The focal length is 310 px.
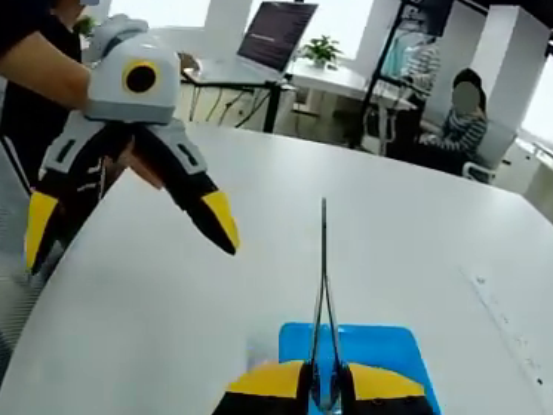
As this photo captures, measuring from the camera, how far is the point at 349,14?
357.7 cm

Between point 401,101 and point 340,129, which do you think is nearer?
point 401,101

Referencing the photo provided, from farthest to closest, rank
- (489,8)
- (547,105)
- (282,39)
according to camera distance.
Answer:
(547,105)
(489,8)
(282,39)

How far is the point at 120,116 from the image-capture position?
22.1 centimetres

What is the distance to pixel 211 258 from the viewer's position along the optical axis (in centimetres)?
36.8

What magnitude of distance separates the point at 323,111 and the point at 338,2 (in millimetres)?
1934

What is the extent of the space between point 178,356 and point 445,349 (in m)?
0.288

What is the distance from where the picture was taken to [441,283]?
0.398 metres

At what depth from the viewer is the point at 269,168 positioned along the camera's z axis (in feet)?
2.022

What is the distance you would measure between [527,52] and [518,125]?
1.066 meters

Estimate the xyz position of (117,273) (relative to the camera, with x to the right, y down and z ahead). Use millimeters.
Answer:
(-182, 70, 316)

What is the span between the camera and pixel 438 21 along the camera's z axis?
139.4cm

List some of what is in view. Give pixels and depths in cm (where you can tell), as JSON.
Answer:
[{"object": "container", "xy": [392, 352], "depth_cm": 25.7}, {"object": "tweezers", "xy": [322, 282]}]

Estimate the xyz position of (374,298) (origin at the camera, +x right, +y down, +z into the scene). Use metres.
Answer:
(0.117, 0.111, 0.355)

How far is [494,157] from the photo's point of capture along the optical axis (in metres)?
1.954

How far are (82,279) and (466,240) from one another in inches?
24.57

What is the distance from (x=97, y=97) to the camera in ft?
0.655

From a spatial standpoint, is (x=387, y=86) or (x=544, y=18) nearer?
(x=387, y=86)
